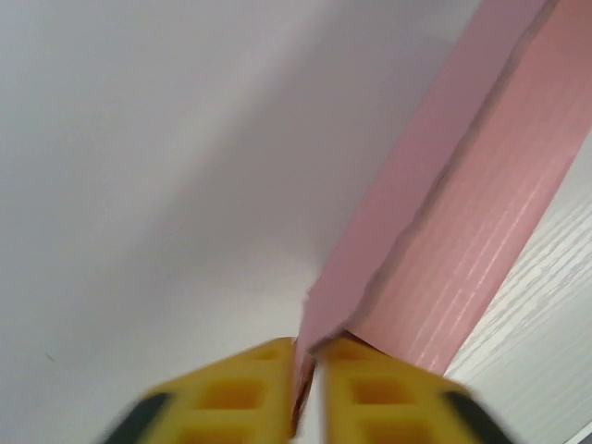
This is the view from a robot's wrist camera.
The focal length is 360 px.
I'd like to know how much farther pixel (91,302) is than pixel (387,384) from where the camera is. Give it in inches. approximately 6.3 inches
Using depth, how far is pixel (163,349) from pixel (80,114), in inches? approximately 6.2 inches
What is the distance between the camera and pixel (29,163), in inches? approximately 9.3 inches
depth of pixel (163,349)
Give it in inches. approximately 8.8 inches
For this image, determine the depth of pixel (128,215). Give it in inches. approximately 8.9 inches
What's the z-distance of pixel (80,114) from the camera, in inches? approximately 9.1 inches
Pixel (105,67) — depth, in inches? approximately 9.0 inches
